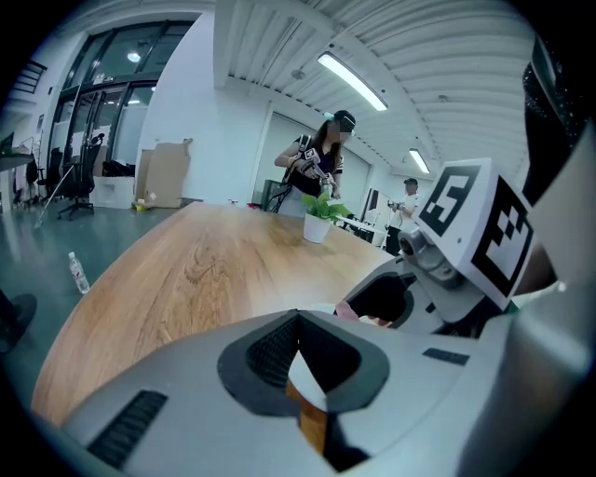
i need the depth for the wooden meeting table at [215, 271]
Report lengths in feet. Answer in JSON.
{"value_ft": 0.7}

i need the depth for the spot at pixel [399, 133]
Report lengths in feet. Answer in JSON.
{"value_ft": 7.3}

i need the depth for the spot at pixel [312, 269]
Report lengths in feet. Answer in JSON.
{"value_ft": 1.1}

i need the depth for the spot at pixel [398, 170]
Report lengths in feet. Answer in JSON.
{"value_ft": 12.8}

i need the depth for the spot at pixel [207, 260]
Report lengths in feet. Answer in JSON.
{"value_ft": 0.8}

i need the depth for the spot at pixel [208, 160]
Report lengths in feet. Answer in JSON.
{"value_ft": 7.3}

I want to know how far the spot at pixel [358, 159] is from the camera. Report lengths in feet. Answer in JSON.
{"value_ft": 12.1}

